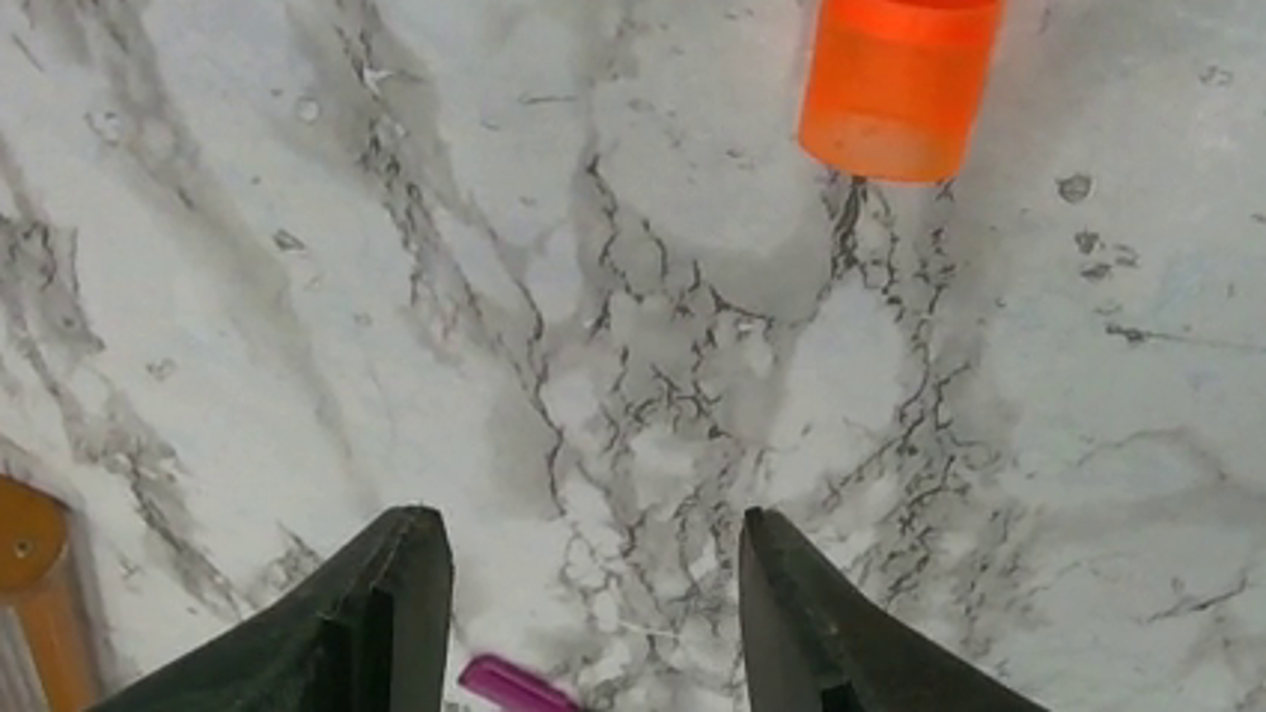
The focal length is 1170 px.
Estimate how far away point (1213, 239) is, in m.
0.196
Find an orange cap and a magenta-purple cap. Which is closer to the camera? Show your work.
Orange cap: pixel (907, 28), depth: about 16.7 cm
Magenta-purple cap: pixel (522, 692), depth: about 39.2 cm
Depths: 16.7 < 39.2
Closer to the camera: orange cap
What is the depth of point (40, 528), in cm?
38.8
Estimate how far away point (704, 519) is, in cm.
29.9
